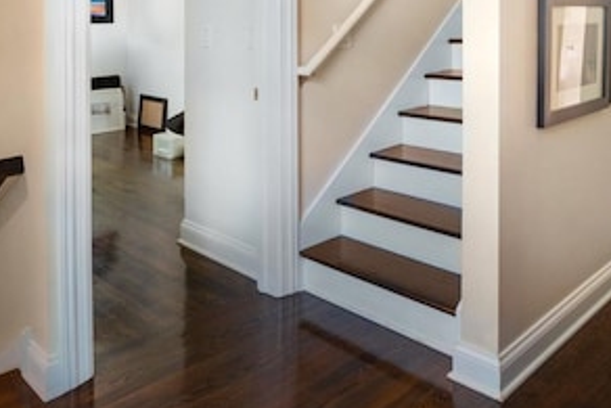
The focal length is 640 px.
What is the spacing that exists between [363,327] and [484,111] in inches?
42.3

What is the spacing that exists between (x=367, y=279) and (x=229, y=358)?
0.64 meters

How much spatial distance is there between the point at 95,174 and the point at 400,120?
10.2 feet

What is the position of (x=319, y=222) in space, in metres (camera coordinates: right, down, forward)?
(0.07, 0.08, 3.08)

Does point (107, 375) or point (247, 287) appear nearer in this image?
point (107, 375)

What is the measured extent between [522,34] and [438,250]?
3.34 ft

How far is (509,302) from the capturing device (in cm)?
222

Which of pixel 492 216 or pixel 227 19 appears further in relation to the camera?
pixel 227 19

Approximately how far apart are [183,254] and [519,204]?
77.7 inches

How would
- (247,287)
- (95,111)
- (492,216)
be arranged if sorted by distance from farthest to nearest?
1. (95,111)
2. (247,287)
3. (492,216)

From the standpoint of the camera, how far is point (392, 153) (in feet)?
10.6

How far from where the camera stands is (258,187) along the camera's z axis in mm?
3126

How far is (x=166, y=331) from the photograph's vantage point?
2706 mm

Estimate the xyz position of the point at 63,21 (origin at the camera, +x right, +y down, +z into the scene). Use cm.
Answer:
(-78, -59, 205)

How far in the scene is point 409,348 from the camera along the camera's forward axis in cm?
252

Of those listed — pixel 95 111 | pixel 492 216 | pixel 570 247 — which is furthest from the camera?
pixel 95 111

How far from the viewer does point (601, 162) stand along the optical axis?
2781mm

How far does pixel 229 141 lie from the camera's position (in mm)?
3280

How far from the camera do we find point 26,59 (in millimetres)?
2200

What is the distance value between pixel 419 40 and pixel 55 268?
2.24m

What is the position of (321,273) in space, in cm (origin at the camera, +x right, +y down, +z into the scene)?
(8, 30, 295)

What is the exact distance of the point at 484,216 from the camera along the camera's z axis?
7.03ft

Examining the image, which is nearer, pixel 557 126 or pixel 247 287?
pixel 557 126
